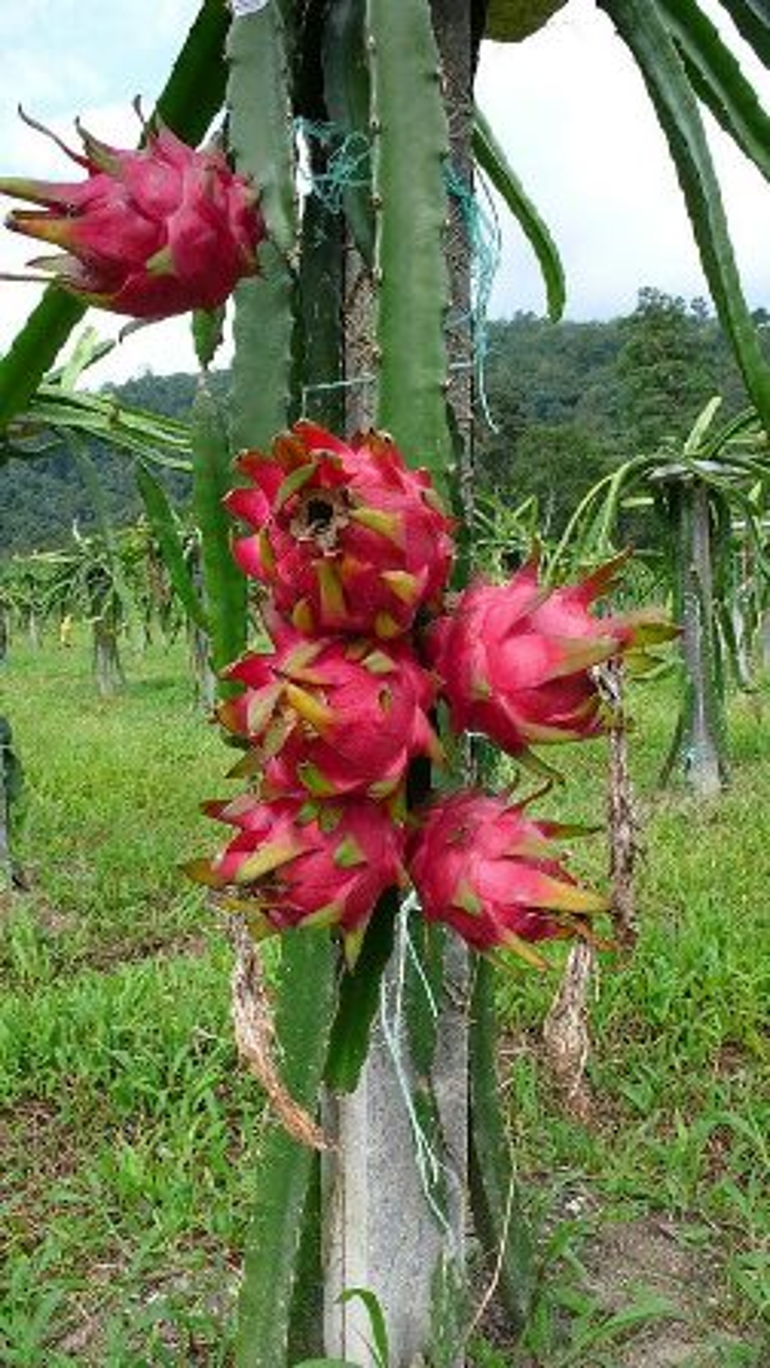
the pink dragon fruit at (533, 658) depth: 1.23 metres
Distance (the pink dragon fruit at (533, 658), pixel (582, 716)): 0.04 metres
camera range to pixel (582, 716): 1.24 metres
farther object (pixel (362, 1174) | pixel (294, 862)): pixel (362, 1174)
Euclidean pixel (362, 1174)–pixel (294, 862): 0.53 metres
